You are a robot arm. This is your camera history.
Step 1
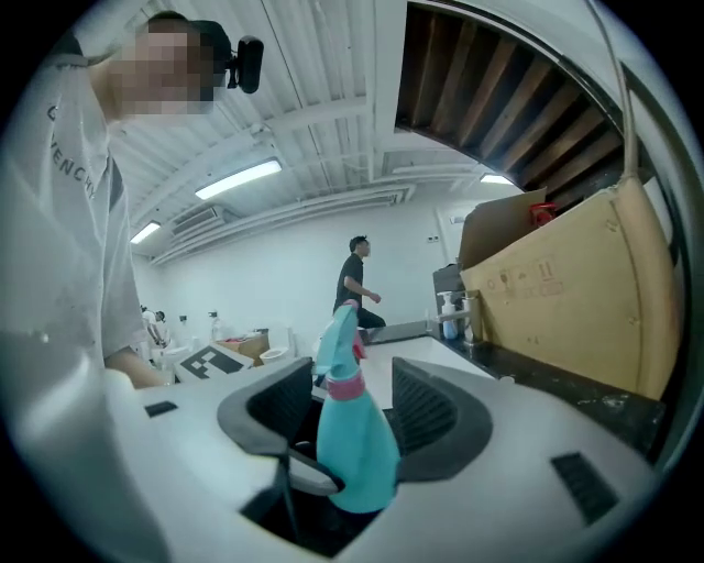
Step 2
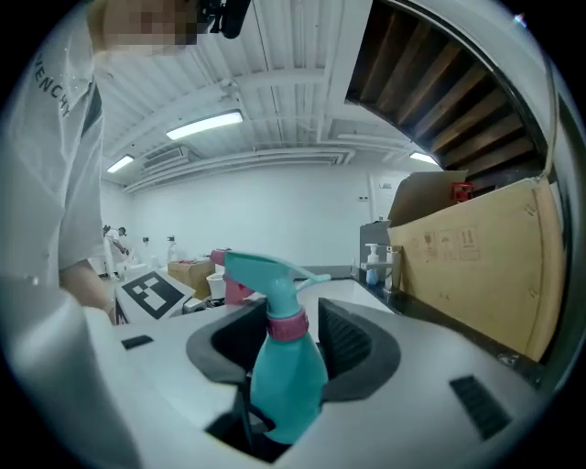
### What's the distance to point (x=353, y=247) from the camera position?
About 245 centimeters

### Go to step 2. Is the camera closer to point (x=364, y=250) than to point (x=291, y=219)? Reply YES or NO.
YES

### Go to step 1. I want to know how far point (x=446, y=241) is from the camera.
About 247 centimeters

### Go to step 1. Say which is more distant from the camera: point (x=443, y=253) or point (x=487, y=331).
Point (x=443, y=253)

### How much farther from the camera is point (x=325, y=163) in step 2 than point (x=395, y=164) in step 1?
46 centimeters

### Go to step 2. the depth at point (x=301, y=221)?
About 252 centimeters

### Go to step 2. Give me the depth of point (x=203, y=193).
About 262 centimeters

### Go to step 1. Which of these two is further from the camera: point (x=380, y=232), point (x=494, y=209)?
Point (x=380, y=232)

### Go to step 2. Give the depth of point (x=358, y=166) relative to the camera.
About 249 centimeters

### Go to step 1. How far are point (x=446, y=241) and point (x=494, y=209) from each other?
About 239 centimeters

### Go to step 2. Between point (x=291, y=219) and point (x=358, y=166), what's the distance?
About 175 centimeters

